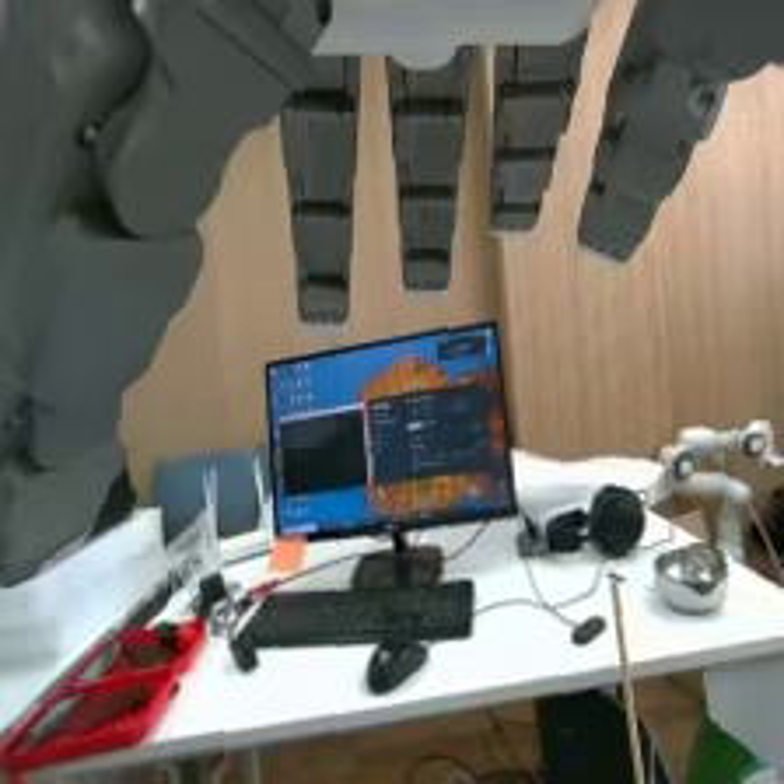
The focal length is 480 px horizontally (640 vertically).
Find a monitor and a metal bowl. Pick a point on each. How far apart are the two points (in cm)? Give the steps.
Monitor: pixel (400, 435), depth ≈ 107.4 cm
Metal bowl: pixel (691, 579), depth ≈ 76.8 cm
Difference across the image ≈ 49.2 cm
Depth difference = 107.4 − 76.8 = 30.6 cm
Distance = √(difference across the image² + depth difference²) = √(49.2² + 30.6²) = 57.9 cm
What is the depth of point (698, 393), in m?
2.681
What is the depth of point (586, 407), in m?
2.620
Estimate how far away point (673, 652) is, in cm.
68.7
